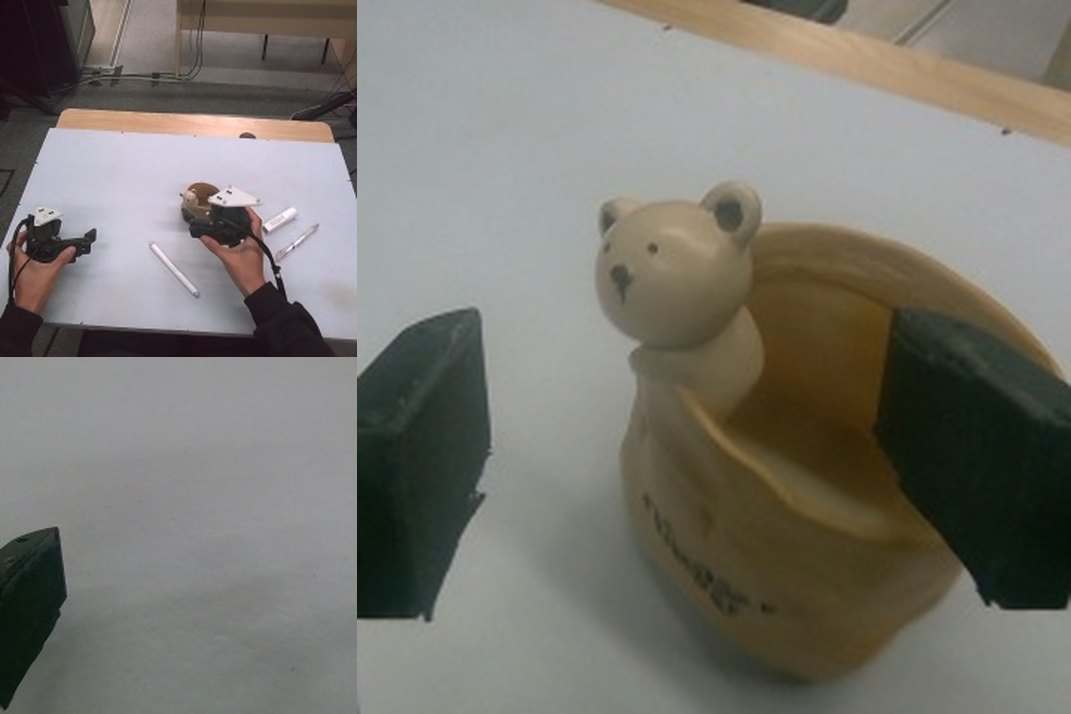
Between point (873, 353) and the bear-shaped holder seen at (784, 492), which is nearer the lens? Reply in plain English.
Closer: the bear-shaped holder seen at (784, 492)
Can you estimate how far point (873, 353) is from the bear-shaped holder seen at (784, 492)? Reply in plain English.
Around 6.8 cm, point to point.
Camera distance of point (956, 418)? Reply in plain English.
Point (956, 418) sits about 9.0 cm away.
At what distance from the camera does point (1006, 230) appear? Reply in plain English.
It's 27.6 cm away.
So how far away from us is point (831, 593) in this picture? Reply in plain English.
I'd say 11.7 cm.
distance from camera to point (424, 406)? Reply in plain English.
Point (424, 406) sits about 7.3 cm away.
Between point (424, 406) and point (962, 525), what's the distance? Reply in plain English.
Around 7.0 cm.
